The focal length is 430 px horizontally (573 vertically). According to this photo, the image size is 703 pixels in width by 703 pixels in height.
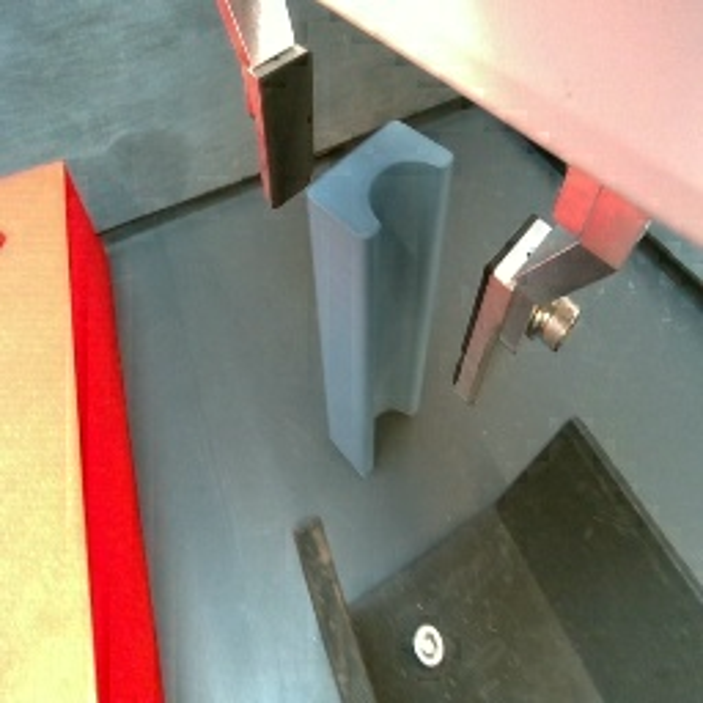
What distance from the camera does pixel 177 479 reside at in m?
0.189

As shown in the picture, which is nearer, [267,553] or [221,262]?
[267,553]

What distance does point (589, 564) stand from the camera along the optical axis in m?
0.145

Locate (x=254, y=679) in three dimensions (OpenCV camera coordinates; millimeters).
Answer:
(-32, 87, 151)

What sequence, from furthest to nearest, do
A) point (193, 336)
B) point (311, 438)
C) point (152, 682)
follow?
1. point (193, 336)
2. point (311, 438)
3. point (152, 682)

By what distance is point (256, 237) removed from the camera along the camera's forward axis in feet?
0.863

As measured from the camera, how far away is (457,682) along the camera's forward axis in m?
0.142

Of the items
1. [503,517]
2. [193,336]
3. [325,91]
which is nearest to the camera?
[503,517]

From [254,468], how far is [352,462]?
0.144 ft

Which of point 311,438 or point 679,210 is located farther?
point 311,438

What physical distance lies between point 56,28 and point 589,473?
314mm

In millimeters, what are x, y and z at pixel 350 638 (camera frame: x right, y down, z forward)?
(2, 49, 99)

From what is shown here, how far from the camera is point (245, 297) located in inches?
9.42

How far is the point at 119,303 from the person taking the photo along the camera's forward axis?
24.1 centimetres

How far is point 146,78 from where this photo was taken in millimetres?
256

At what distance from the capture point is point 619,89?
0.061 metres

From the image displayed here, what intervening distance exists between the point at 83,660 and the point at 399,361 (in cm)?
12.8

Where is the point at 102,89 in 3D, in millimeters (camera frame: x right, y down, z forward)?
(-142, -117, 251)

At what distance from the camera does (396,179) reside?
0.126 metres

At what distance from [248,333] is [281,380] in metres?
0.030

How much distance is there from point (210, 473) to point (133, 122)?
17.3cm

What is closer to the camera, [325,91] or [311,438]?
[311,438]

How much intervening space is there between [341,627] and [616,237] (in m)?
0.086
